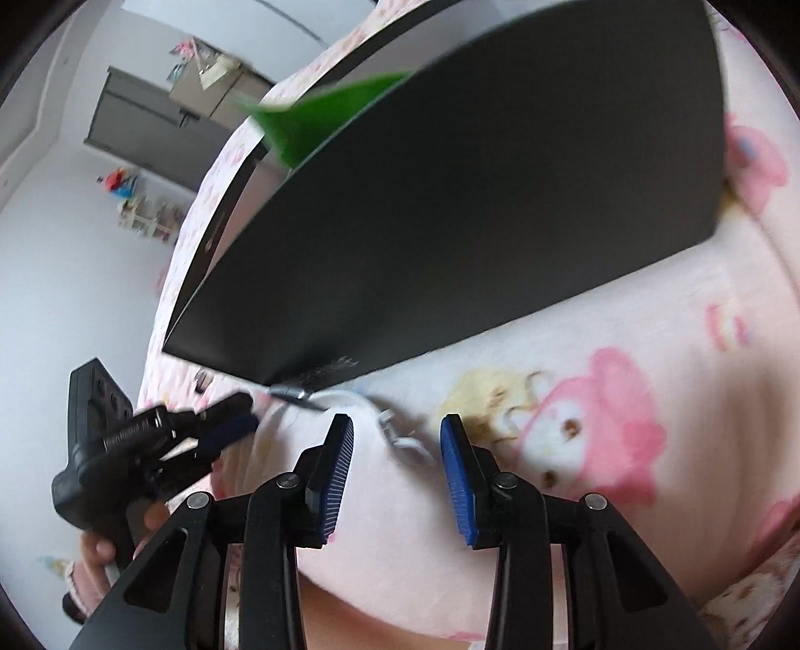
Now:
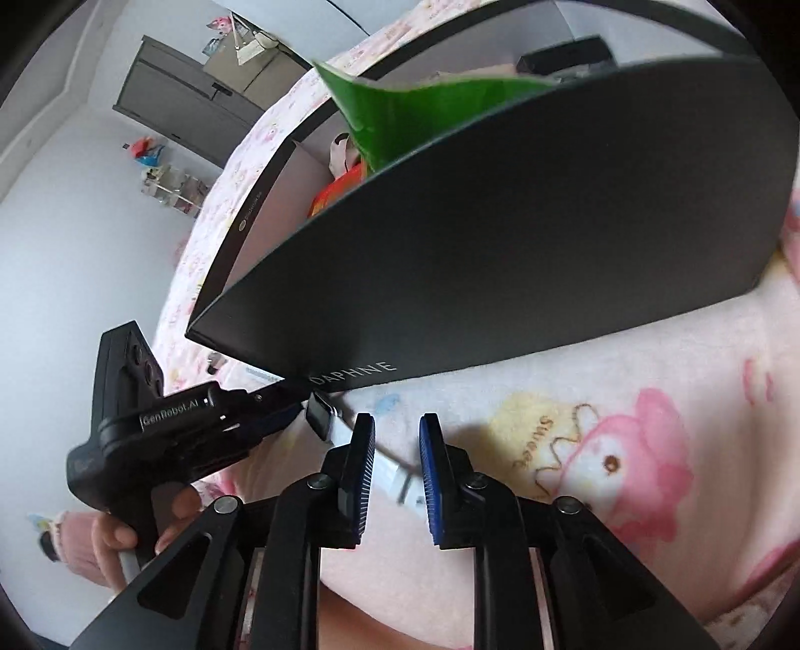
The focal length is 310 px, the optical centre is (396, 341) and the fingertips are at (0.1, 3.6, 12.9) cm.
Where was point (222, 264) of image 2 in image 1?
[189, 284]
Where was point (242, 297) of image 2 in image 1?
[205, 311]
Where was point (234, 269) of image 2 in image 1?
[198, 286]
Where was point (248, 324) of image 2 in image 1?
[217, 336]
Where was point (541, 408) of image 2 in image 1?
[494, 380]
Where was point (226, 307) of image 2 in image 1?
[192, 322]
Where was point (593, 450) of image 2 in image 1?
[550, 416]
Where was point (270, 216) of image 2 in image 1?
[229, 233]
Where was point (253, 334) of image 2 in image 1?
[223, 345]
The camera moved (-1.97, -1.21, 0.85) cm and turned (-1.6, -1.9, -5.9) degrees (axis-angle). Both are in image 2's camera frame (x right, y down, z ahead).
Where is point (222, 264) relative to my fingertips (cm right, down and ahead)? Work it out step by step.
Match in image 1: (189, 284)
Lens distortion: too large to triangulate
Estimated depth ~ 19.6 cm
Right of the camera ~ -12.8 cm
Down from the camera ~ -5.7 cm
From the fingertips = (right, down, depth) - fingertips = (-12.8, -5.7, 19.6) - (0.1, 3.6, 12.9) = (-12.9, -9.3, 6.7) cm
Between the fingers? no
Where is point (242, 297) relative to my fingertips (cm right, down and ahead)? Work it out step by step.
Match in image 1: (205, 311)
Lens distortion: too large to triangulate
Estimated depth ~ 12.0 cm
Right of the camera ~ -6.6 cm
Down from the camera ~ -1.9 cm
From the fingertips = (right, down, depth) - fingertips = (-6.6, -1.9, 12.0) - (0.1, 3.6, 12.9) = (-6.7, -5.5, -0.9) cm
Between the fingers? no
